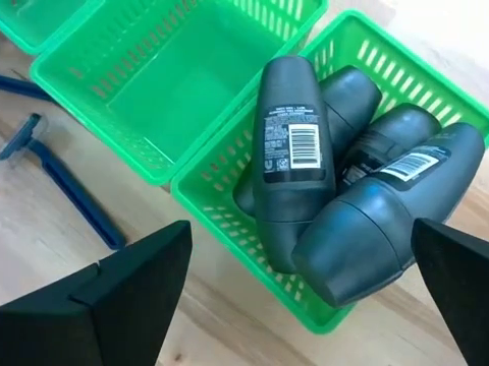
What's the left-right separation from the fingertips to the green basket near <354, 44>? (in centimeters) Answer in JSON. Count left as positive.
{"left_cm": -3.6}
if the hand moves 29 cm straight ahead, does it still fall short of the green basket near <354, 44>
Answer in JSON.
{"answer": false}
